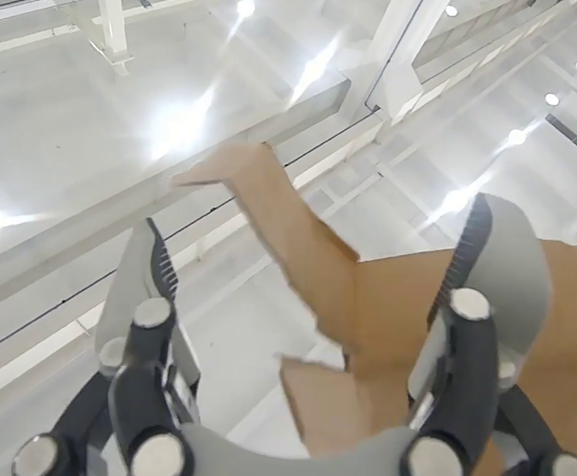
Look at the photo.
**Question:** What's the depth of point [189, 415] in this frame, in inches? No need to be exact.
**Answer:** Approximately 3 inches

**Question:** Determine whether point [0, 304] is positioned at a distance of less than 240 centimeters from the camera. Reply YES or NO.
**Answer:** NO

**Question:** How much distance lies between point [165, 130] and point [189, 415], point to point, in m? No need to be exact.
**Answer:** Approximately 4.58 meters

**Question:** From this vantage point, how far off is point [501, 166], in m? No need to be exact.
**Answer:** Approximately 5.03 meters

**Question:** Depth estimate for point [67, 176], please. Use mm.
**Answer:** Approximately 3874 millimeters

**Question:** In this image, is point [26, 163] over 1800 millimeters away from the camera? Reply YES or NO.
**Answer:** YES

